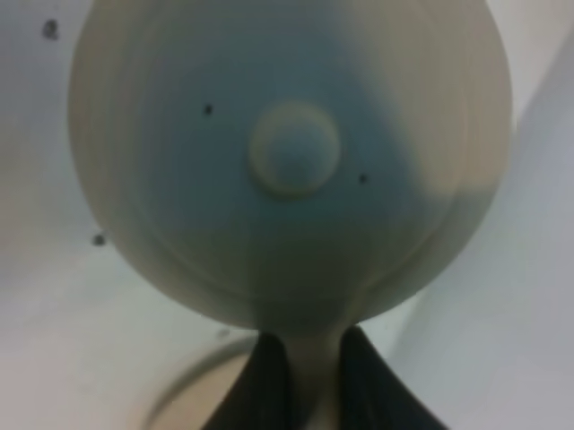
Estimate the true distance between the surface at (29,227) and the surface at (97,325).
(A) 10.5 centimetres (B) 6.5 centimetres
(B) 6.5 centimetres
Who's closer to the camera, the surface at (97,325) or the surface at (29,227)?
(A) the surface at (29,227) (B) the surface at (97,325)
(A) the surface at (29,227)
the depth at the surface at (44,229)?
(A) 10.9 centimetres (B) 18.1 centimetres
(B) 18.1 centimetres
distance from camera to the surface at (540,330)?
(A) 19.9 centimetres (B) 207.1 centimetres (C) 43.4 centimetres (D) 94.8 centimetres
(C) 43.4 centimetres
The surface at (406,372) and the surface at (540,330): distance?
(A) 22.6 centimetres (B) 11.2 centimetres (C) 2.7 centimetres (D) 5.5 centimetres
(B) 11.2 centimetres
